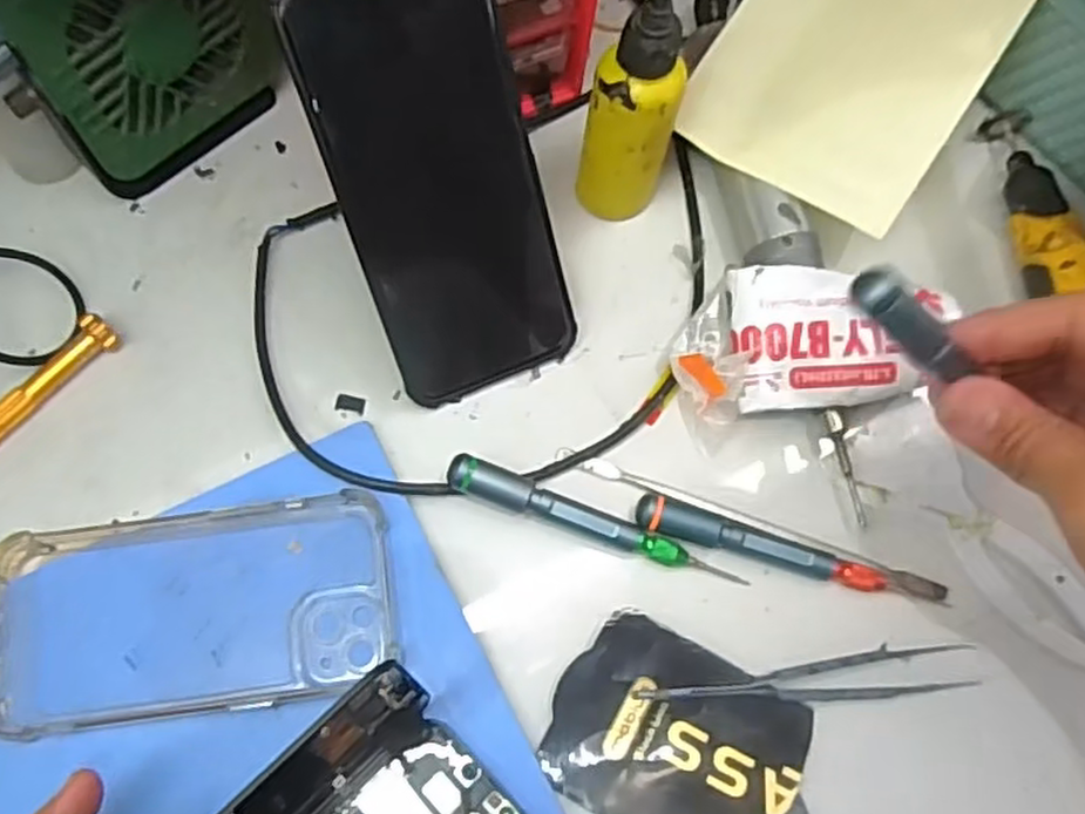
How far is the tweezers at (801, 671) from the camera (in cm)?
32.6
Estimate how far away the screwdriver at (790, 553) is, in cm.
33.9
